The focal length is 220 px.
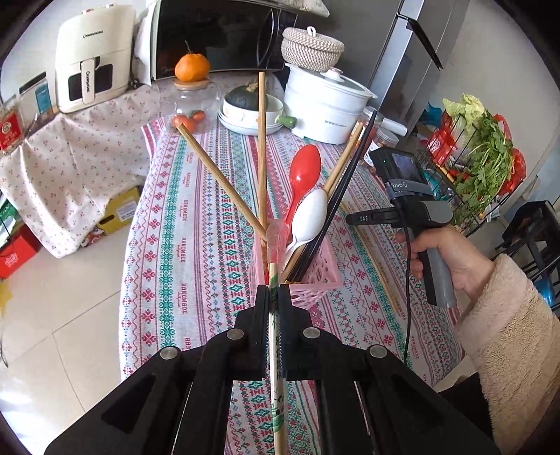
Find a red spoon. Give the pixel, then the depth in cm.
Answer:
(303,173), 18.0 cm

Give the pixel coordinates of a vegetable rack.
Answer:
(473, 165)

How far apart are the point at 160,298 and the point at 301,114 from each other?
1.667 ft

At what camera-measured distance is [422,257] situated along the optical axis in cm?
23.4

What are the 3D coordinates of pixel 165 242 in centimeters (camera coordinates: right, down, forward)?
(-15.8, 0.9, 28.5)

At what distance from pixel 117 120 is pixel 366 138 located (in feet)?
2.030

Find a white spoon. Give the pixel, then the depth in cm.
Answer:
(308, 219), 19.5 cm

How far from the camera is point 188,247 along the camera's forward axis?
0.954 ft

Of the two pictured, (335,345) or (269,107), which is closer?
(335,345)

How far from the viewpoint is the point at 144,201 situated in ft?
1.043

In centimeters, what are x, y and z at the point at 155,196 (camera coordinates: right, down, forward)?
(-20.4, -6.9, 32.5)

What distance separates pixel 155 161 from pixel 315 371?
1.495 feet

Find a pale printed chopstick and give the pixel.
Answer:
(277,385)

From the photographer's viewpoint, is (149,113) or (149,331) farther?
(149,113)

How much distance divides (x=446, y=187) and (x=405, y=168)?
404 mm

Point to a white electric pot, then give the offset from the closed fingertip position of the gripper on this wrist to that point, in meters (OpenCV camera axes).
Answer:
[326,105], offset (0.126, -0.350, 0.307)

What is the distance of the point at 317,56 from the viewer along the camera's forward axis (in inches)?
15.66

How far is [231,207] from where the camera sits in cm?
35.1

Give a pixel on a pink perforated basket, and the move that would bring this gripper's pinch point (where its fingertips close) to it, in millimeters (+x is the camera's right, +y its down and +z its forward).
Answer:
(315, 277), offset (46, 9, 98)

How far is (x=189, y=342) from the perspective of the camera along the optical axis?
0.711ft

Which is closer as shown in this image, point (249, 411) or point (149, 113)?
point (249, 411)

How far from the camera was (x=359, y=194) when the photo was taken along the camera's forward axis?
44.9cm

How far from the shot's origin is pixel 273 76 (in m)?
0.651
